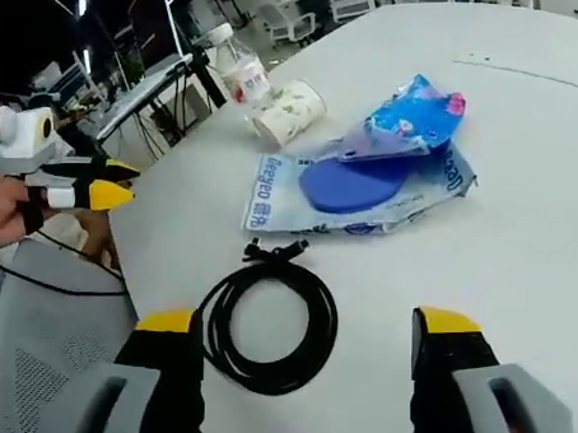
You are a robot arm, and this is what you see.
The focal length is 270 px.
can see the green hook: nope
